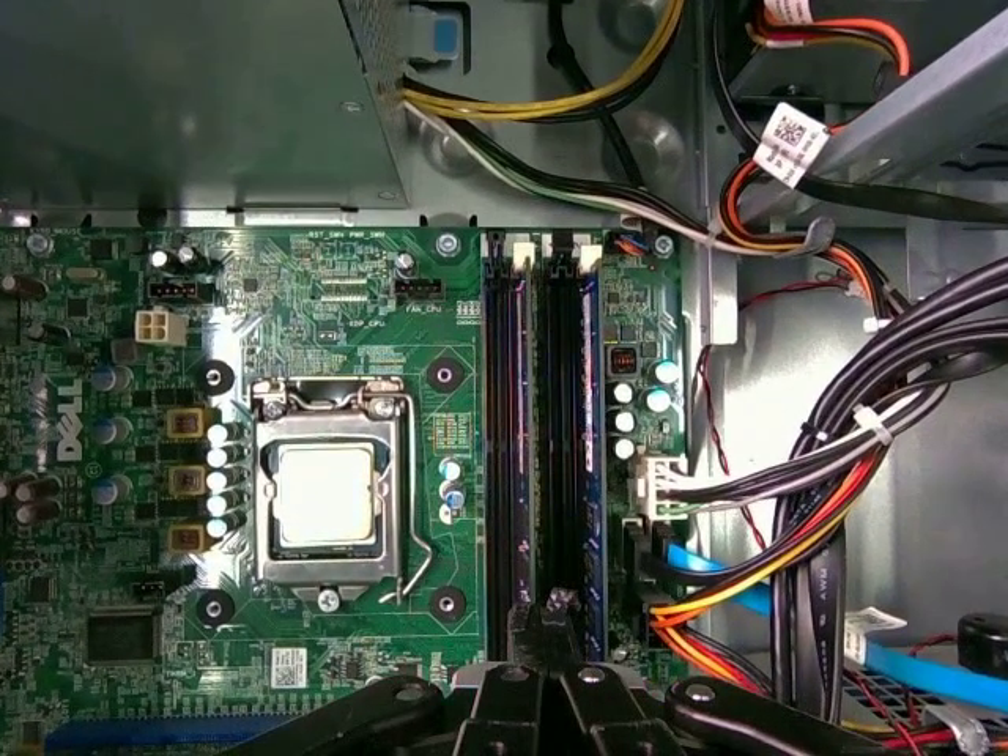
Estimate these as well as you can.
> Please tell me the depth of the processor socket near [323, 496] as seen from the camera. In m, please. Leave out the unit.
0.199
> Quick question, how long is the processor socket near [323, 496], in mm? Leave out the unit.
67
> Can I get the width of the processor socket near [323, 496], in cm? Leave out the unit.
4.6
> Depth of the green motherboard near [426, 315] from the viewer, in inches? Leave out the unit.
8.2
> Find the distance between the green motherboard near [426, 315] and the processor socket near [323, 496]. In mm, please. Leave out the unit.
67
